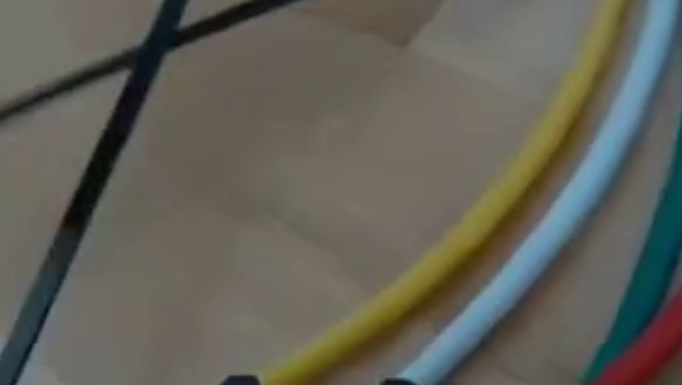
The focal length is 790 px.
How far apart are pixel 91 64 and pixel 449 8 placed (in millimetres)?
82

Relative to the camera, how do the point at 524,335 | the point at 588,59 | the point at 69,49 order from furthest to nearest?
the point at 69,49
the point at 588,59
the point at 524,335

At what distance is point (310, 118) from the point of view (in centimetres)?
15.9

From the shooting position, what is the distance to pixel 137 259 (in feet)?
0.50

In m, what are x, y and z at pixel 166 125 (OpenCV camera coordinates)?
(-0.037, -0.014, 0.169)

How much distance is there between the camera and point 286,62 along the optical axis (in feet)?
0.55

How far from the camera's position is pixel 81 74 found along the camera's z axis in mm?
185

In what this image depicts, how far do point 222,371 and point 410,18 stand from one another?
3.10 inches

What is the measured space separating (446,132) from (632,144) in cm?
3.0

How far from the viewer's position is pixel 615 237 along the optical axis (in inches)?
5.12

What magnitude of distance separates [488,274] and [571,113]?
0.103 feet

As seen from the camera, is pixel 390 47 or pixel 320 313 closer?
pixel 320 313

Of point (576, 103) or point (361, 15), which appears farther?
point (361, 15)

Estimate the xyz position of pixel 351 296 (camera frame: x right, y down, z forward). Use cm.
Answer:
(0.2, 1.8, 13.7)

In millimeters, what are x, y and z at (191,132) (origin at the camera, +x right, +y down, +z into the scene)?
(-31, -12, 166)

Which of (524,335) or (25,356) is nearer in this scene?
(524,335)

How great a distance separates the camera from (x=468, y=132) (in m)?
0.15

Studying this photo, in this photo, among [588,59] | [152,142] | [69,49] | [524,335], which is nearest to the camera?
[524,335]

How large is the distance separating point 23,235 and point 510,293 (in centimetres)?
10.1

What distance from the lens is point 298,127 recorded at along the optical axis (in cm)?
15.9

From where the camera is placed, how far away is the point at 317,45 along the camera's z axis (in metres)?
0.17

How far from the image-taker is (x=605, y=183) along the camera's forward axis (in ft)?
0.44

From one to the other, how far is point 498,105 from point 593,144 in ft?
0.06
